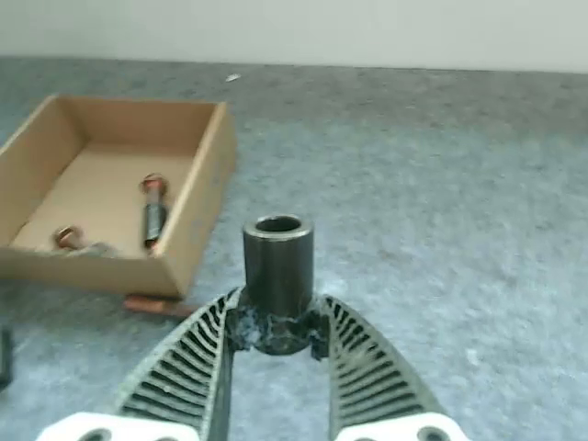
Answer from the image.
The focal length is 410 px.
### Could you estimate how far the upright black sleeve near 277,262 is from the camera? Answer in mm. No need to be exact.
about 96 millimeters

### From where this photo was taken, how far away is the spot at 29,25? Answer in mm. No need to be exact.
about 468 millimeters

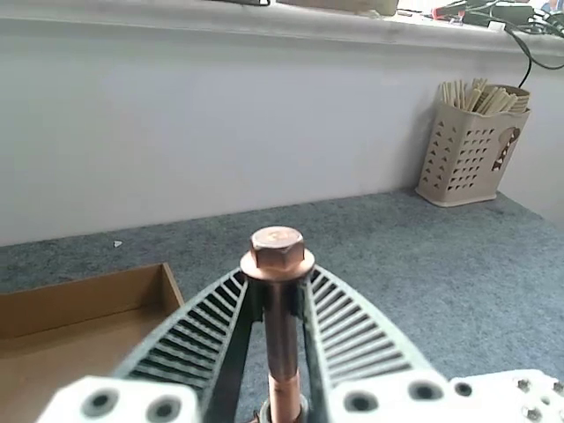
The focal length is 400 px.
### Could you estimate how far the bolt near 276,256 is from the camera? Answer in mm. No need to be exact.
about 114 millimeters

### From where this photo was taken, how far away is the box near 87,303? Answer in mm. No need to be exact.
about 362 millimeters

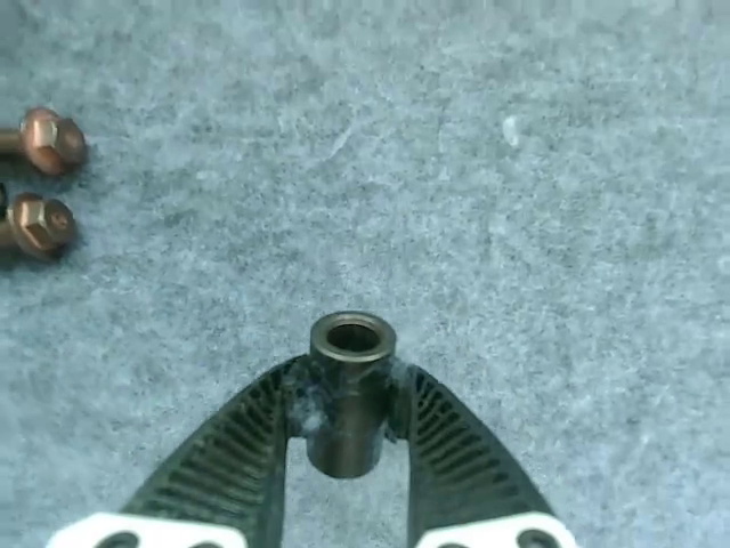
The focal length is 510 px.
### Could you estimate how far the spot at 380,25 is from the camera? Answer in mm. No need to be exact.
about 164 millimeters

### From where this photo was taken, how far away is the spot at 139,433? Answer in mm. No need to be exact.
about 167 millimeters

